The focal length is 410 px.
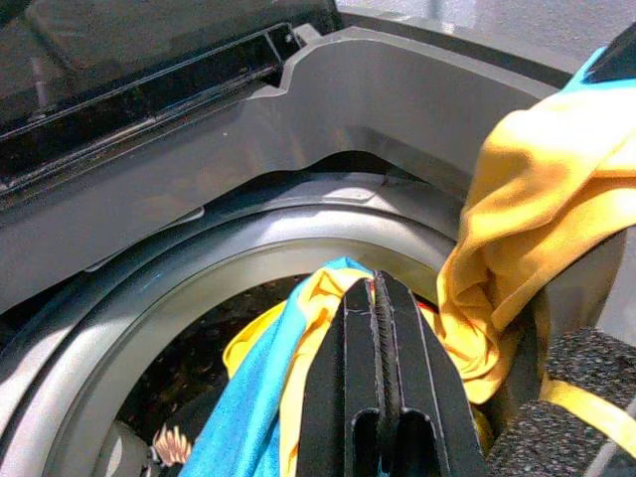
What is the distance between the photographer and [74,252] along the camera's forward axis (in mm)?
272

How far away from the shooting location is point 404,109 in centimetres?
27.5

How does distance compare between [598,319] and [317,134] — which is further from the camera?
[317,134]

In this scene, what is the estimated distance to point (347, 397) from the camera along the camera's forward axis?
70 millimetres

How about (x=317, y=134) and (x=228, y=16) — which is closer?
(x=228, y=16)

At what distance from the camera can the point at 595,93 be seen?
169 mm

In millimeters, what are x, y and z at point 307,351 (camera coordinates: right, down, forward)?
(-9, 81, 286)

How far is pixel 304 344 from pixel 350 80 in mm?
193

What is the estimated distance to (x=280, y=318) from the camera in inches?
12.07

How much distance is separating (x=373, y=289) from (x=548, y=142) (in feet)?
0.352

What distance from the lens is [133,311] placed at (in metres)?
0.356

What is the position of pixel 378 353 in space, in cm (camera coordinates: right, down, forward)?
(1.1, 2.3, 7.9)

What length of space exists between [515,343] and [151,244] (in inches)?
11.35

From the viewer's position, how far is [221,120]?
28.3 centimetres

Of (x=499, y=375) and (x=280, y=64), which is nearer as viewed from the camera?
(x=499, y=375)

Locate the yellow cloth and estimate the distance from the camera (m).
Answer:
[528, 209], 0.167 m

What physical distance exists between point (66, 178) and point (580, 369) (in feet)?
0.912

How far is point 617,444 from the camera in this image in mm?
91
